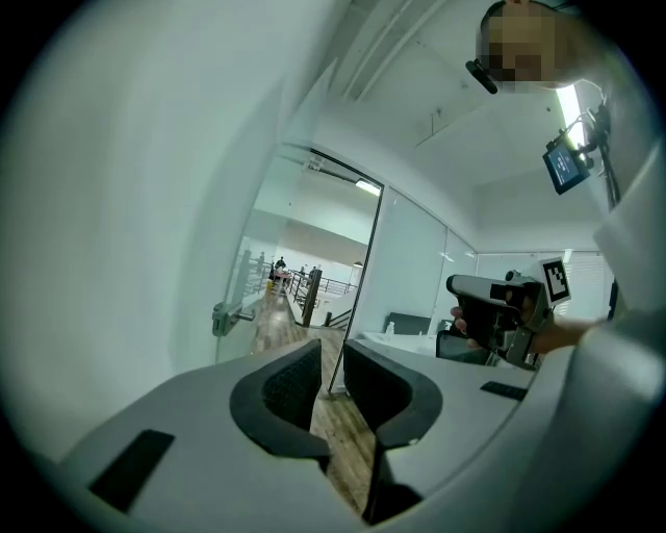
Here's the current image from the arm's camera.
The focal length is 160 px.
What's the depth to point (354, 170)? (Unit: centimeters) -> Roughly 144.8 centimeters
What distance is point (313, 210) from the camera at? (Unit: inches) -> Roughly 122.1 inches
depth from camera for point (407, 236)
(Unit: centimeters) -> Roughly 168.5 centimeters
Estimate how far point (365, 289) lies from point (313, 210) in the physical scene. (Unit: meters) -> Roughly 2.222 meters
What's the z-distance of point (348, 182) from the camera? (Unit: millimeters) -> Roughly 3321 millimeters
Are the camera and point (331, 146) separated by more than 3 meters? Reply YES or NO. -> NO
